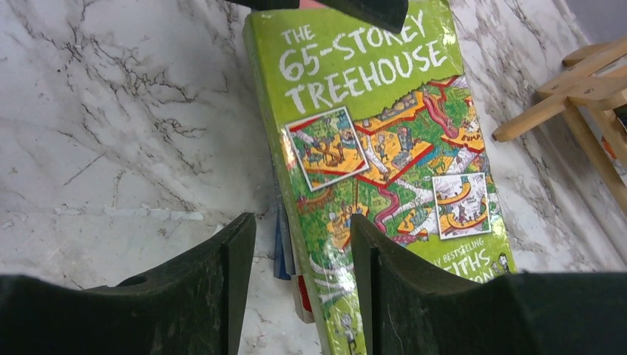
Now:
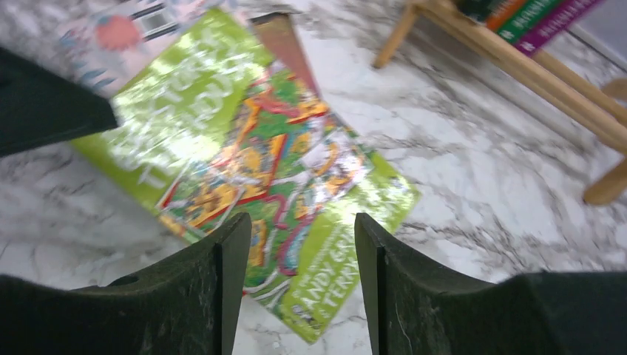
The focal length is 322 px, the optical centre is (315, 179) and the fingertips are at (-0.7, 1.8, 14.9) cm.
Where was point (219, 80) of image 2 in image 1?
[406, 59]
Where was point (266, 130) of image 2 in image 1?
[418, 130]
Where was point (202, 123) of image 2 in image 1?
[370, 84]
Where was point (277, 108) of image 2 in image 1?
[439, 118]
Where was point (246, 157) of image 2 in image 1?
[388, 140]
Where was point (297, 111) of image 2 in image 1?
[455, 133]
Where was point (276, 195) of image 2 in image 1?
[392, 194]
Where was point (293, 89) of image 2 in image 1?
[463, 111]
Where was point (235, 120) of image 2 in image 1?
[398, 101]
